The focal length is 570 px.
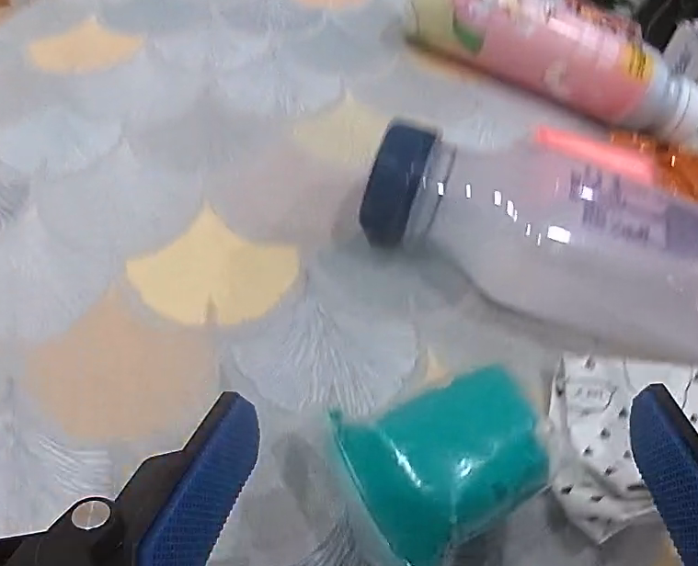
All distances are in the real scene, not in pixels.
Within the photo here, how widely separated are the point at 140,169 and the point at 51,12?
14.4 cm

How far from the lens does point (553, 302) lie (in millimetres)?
180

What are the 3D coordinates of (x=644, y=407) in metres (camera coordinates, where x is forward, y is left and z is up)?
(0.102, -0.059, -0.026)

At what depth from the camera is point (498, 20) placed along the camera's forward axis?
25.3 cm

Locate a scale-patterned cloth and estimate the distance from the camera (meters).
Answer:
[79, 229], 0.183 meters

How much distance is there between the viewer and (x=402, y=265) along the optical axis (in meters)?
0.200

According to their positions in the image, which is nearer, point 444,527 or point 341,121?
point 444,527

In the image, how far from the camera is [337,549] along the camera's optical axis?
0.458ft

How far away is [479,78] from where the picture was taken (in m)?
0.285

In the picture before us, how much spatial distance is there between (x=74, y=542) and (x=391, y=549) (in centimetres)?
9.4

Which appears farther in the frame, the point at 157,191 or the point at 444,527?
the point at 157,191

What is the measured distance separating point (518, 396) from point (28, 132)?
0.692 feet

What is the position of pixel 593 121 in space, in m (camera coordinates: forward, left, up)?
(0.283, -0.134, 0.090)

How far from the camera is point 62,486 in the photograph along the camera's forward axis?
5.27 inches

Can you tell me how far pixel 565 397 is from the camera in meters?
0.173

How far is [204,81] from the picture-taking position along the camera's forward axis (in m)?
0.241

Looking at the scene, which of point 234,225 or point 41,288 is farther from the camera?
point 234,225

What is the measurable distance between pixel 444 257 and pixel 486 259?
2.8 centimetres

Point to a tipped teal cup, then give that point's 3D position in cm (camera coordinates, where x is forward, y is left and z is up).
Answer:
(447,469), at (12.6, -2.2, -4.4)
